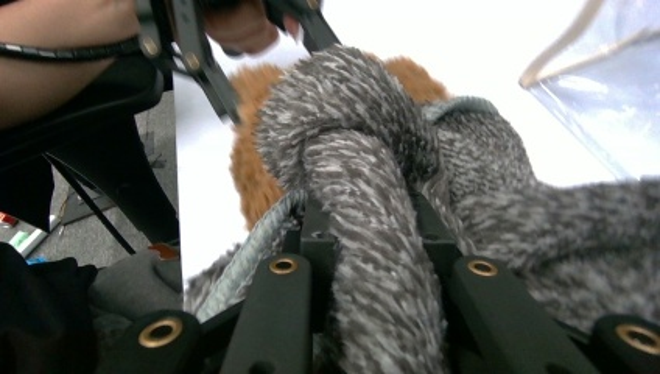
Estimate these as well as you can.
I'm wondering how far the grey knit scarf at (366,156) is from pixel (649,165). 9.5 inches
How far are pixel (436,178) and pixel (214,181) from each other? 8.8 inches
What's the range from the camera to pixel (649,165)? 8.7 inches
